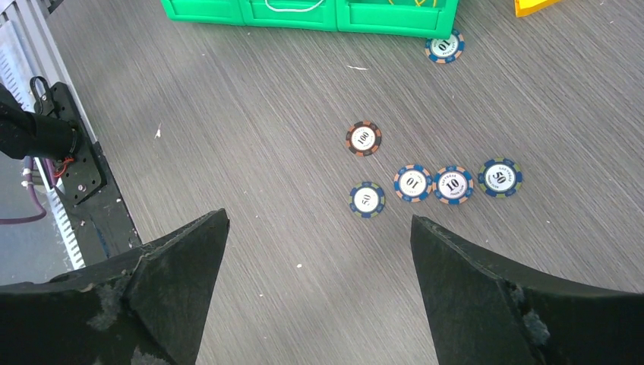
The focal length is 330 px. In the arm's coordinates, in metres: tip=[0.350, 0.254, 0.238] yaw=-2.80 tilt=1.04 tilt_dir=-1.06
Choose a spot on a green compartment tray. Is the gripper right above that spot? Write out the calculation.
Green compartment tray: pixel (345, 15)
Going straight down, the gripper lands at: (378, 224)
Gap right in the image ≈ -0.025 m
Gap up in the image ≈ 0.219 m
Image right, in the arm's axes = (cos(yaw), sin(yaw)) = (cos(-2.80), sin(-2.80)) = (-0.942, -0.335)
Image up, in the arm's axes = (-sin(yaw), cos(yaw)) = (0.335, -0.942)
Move = gap right × image right + gap up × image up = -0.025 × (-0.942, -0.335) + 0.219 × (0.335, -0.942) = (0.097, -0.198) m
Target = tip + move = (0.350, 0.254) + (0.097, -0.198) = (0.447, 0.056) m
Length of the move = √(0.097² + (-0.198)²) = 0.220 m
Lined up (within 0.02 m)? 0.220 ≥ 0.02, so no
